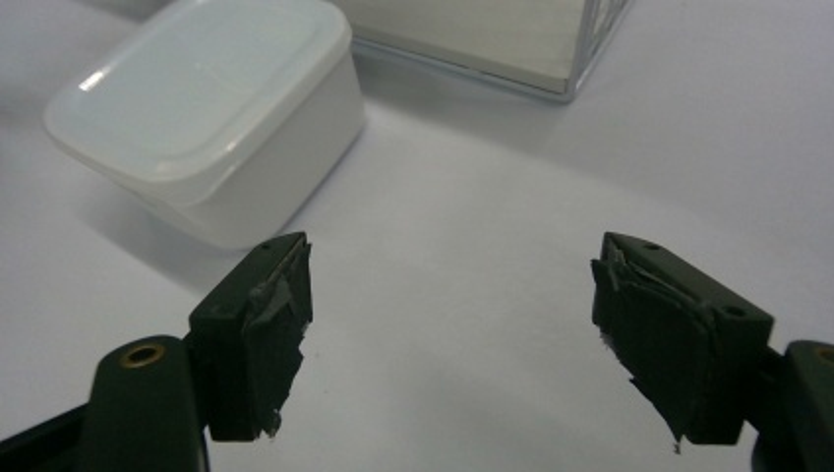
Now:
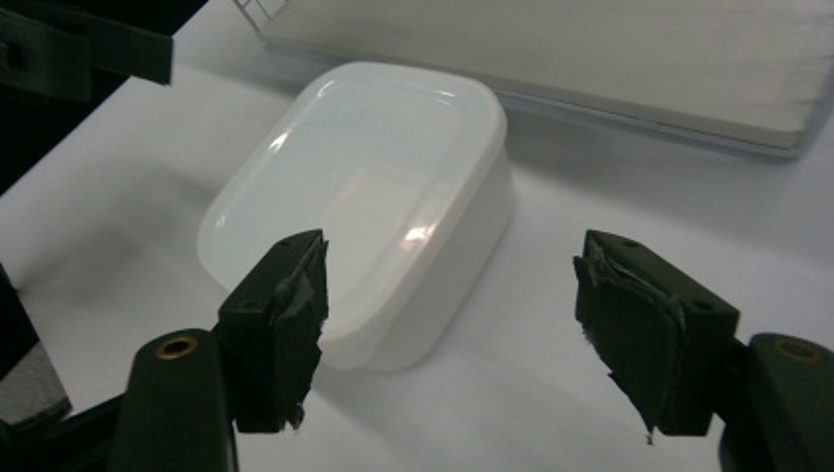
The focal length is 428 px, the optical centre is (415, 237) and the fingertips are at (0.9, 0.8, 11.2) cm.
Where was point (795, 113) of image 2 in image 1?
[566, 68]
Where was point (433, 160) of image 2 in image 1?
[285, 53]
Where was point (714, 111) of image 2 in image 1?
[517, 62]
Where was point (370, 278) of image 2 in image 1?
[220, 131]
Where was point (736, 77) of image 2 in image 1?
[534, 42]
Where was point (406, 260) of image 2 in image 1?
[254, 118]
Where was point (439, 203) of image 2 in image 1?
[287, 80]
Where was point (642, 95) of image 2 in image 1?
[469, 49]
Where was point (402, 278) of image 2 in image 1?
[248, 131]
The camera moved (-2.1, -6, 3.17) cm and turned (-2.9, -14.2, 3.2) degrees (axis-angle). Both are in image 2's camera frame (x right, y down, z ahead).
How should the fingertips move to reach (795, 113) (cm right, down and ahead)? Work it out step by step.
Same point in image 1: (566, 68)
Lens distortion: small
Corrected for the turn = (566, 68) rotated by (2.9, 14.2, -3.2) degrees = (693, 5)
Shift in y = 5 - 113 = -108 px
Pixels from centre = 5 - 237 = -232 px
Depth = (focal length * move down - pixels from centre * move ahead) / shift = (428 * (-6) - (-232) * 3.17) / (-108) = (-2568 - (-735.44)) / (-108) = -1832.56 / (-108) = 17.0 cm
Right of the camera ≈ 15.3 cm
Down from the camera ≈ -5.0 cm
From the fingertips = (right, down, depth) - fingertips = (15.3, -5.0, 17.0) - (0.9, 0.8, 11.2) = (14.4, -5.8, 5.8) cm
Between the fingers? no
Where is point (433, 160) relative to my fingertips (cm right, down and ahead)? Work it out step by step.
Same point in image 1: (285, 53)
Lens distortion: small
Corrected for the turn = (285, 53) rotated by (2.9, 14.2, -3.2) degrees = (383, 40)
Shift in y = 40 - 160 = -120 px
Pixels from centre = 40 - 237 = -197 px
Depth = (focal length * move down - pixels from centre * move ahead) / shift = (428 * (-6) - (-197) * 3.17) / (-120) = (-2568 - (-624.49)) / (-120) = -1943.51 / (-120) = 16.2 cm
Right of the camera = (x - centre x) * depth / focal length = (433 - 415) * 16.2 / 428 = 0.7 cm
Down from the camera = (y - centre y) * depth / focal length = (160 - 237) * 16.2 / 428 = -2.9 cm
From the fingertips = (right, down, depth) - fingertips = (0.7, -2.9, 16.2) - (0.9, 0.8, 11.2) = (-0.2, -3.7, 5.0) cm
Between the fingers? no
